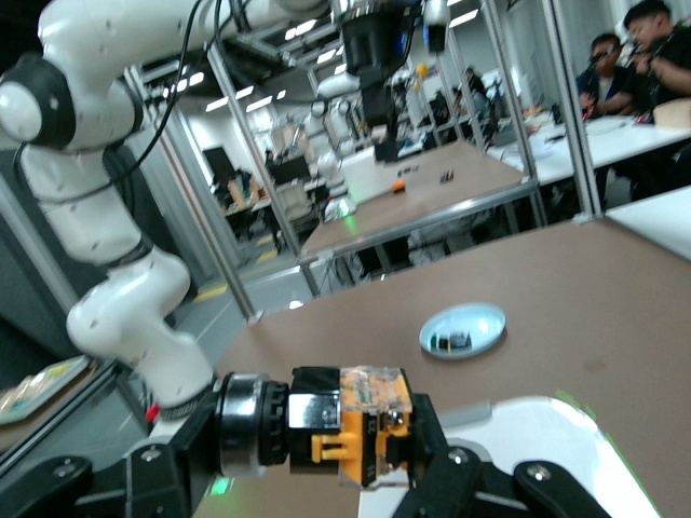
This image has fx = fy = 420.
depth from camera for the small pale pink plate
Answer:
can't see any small pale pink plate
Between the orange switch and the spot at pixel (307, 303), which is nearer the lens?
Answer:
the orange switch
